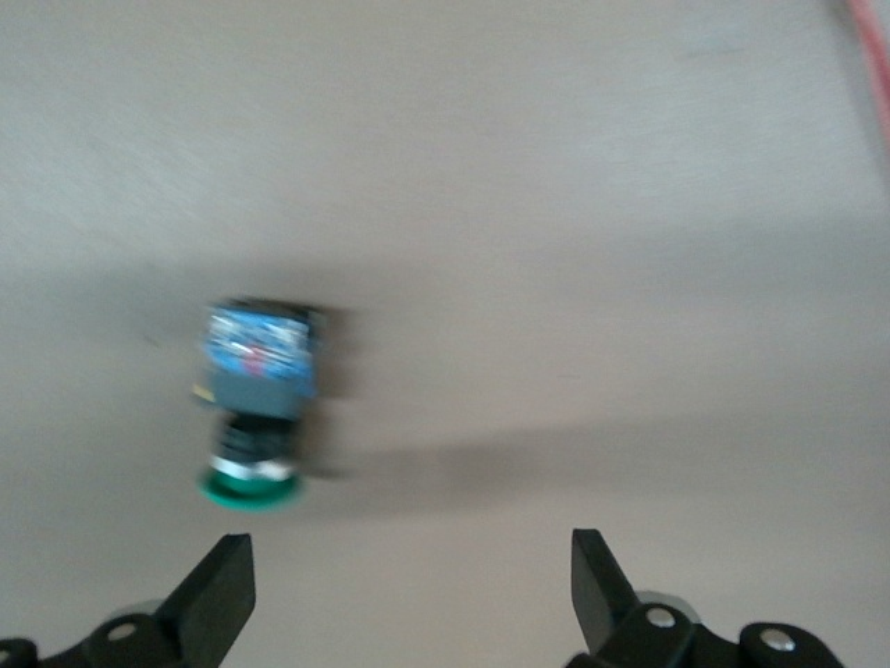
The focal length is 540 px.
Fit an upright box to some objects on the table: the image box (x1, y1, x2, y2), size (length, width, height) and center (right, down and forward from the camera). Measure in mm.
blue toy figure: [195, 298, 321, 509]; [79, 39, 28]; [-72, 26, 214] mm

